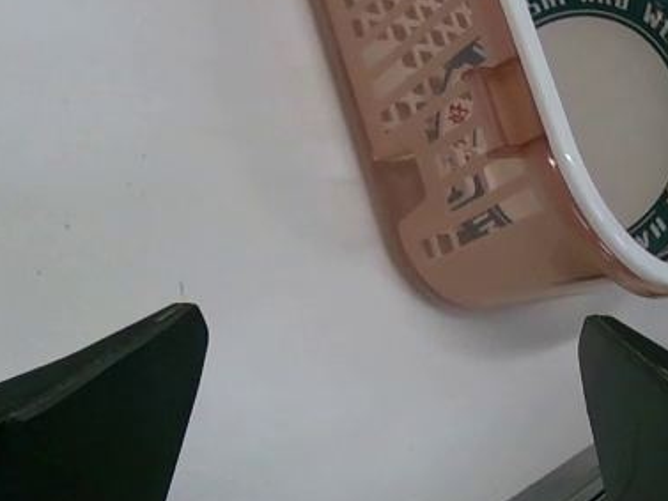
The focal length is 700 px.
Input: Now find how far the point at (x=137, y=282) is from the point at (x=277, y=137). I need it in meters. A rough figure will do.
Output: The point at (x=277, y=137) and the point at (x=137, y=282) sit about 0.13 m from each other.
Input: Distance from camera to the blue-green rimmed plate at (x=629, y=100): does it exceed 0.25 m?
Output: Yes.
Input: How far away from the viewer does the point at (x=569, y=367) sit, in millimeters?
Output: From where the picture was taken, the point at (x=569, y=367) is about 549 mm away.
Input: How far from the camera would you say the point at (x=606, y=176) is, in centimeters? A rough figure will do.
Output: Relative to the camera, the point at (x=606, y=176) sits at a depth of 42 cm.
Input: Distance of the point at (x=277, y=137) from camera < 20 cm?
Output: No.
